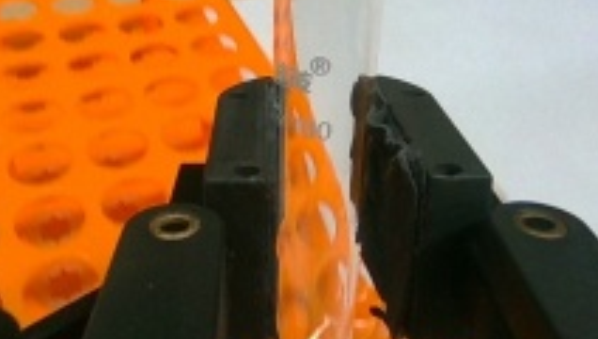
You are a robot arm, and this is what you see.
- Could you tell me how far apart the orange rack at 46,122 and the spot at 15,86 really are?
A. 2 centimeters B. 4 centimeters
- A
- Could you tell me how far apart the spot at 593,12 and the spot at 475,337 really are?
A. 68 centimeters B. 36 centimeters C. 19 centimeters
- B
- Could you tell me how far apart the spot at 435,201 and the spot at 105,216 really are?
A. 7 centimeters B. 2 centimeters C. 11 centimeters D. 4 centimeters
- C
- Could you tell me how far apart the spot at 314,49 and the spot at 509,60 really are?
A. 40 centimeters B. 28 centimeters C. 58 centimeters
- B
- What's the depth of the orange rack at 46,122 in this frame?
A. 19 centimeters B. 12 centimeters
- A
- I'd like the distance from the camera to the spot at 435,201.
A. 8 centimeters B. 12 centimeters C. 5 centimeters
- A
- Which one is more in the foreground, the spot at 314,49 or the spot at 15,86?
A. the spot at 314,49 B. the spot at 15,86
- A
